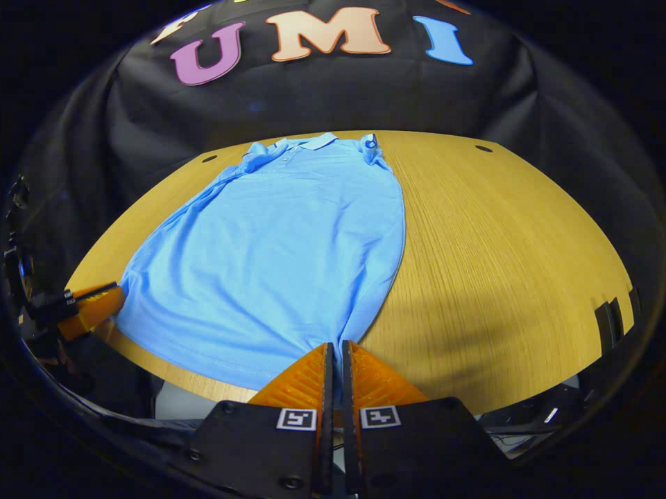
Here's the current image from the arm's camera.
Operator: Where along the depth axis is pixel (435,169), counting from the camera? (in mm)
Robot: 353 mm
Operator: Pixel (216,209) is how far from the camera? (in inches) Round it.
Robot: 12 in
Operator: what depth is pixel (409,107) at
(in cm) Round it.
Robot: 53 cm
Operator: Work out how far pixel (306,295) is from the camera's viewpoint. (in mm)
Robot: 182 mm
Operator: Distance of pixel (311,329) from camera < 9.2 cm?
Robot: no
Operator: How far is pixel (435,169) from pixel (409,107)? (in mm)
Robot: 385 mm
